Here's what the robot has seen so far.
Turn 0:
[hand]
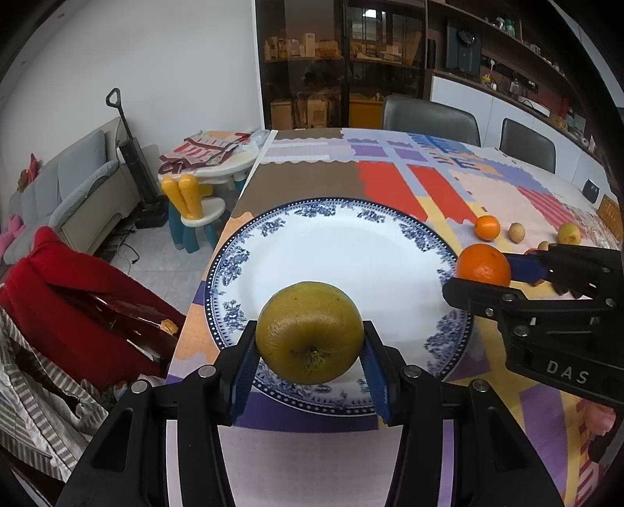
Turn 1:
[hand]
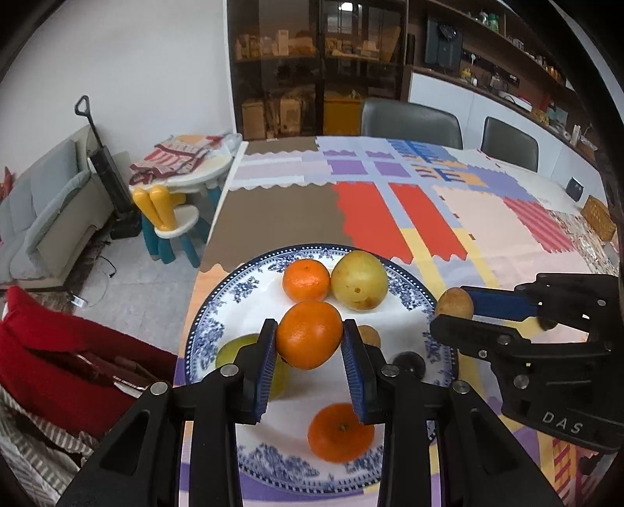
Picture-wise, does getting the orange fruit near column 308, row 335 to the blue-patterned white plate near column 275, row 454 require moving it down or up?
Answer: Down.
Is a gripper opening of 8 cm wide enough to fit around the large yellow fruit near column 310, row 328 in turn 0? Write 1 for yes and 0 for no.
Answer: 1
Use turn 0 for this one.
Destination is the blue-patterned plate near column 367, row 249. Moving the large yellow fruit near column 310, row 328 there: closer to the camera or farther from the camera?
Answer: Farther.
